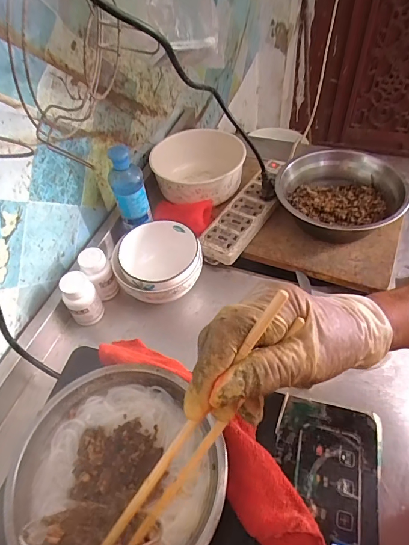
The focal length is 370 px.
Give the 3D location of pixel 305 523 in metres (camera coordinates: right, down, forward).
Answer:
(0.086, 0.214, 0.317)

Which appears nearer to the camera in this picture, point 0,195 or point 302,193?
point 0,195

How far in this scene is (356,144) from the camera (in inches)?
59.27

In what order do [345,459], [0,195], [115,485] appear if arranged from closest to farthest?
[115,485] → [345,459] → [0,195]

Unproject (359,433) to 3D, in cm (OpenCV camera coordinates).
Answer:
(15.6, 16.2, 37.5)

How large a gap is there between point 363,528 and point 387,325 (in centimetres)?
21.4

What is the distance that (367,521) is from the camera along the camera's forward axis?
0.330m

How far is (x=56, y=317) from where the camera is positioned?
51.6cm

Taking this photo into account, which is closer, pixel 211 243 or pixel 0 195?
pixel 0 195

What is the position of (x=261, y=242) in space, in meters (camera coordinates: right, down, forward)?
(0.091, -0.048, 0.592)

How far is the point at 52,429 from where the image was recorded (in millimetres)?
358

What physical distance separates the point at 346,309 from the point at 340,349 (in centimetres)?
3.6

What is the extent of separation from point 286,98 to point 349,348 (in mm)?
1289

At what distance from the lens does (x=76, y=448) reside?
34.8 centimetres

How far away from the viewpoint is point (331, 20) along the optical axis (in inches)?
46.66

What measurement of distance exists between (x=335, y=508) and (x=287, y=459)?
5.6cm

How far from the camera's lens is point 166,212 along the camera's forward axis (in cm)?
63.1

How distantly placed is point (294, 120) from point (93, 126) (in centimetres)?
119.8

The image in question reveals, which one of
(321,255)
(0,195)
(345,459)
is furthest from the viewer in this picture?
(321,255)

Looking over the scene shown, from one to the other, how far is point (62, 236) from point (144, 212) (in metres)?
0.124

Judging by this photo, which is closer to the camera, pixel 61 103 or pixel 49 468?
pixel 49 468

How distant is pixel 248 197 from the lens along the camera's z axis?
0.623m

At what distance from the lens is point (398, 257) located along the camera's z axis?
22.30 inches
